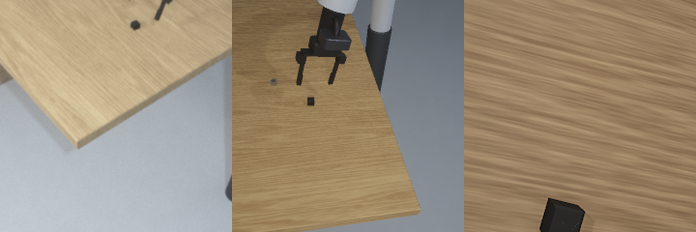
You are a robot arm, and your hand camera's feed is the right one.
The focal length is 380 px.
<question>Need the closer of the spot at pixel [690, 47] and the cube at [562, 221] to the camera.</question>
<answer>The cube at [562, 221].</answer>
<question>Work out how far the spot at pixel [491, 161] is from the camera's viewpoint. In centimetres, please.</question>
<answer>19.6 cm.</answer>
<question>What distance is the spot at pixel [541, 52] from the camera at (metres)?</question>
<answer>0.203 m.</answer>
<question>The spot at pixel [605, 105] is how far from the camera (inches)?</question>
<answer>8.4 in.</answer>
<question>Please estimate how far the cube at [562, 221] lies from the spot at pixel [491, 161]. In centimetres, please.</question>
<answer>4.8 cm.</answer>
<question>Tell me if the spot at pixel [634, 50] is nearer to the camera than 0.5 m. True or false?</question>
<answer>True.</answer>
